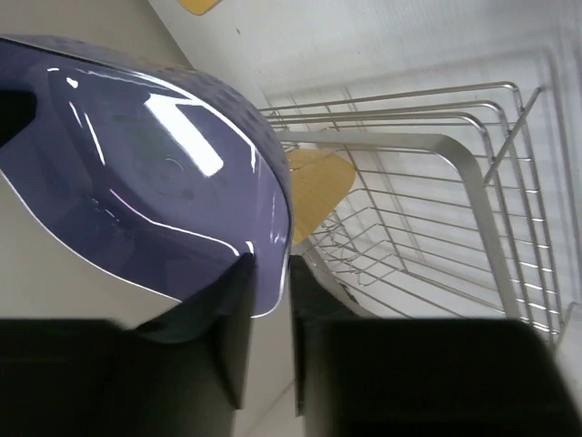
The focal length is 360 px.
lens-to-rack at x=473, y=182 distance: 183 mm
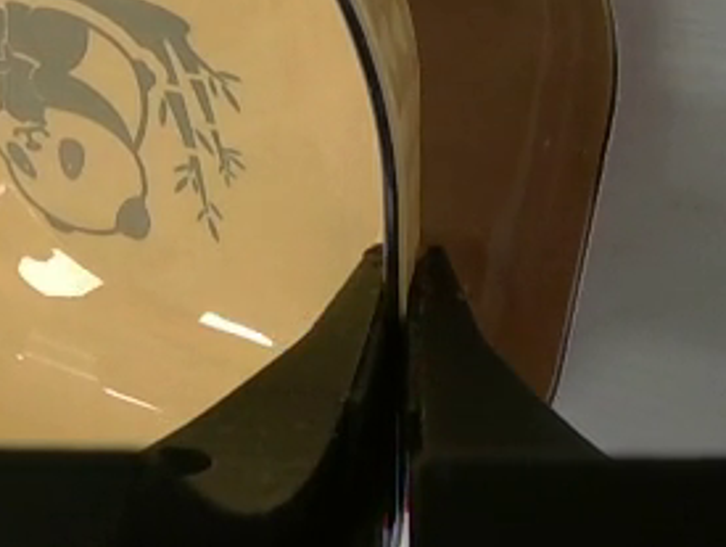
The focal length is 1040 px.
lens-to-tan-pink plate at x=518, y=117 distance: 199 mm
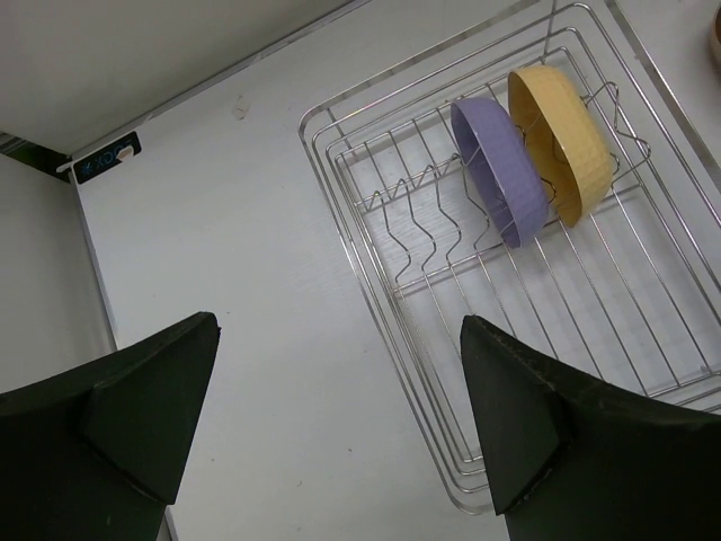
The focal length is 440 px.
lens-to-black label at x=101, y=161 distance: 620 mm
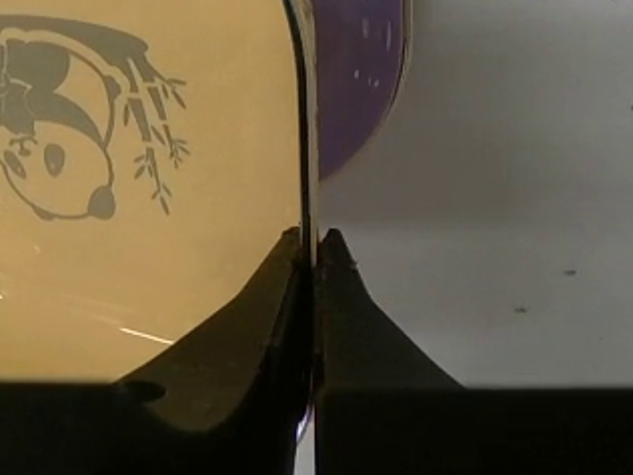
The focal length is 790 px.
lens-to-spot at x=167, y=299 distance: 187 mm
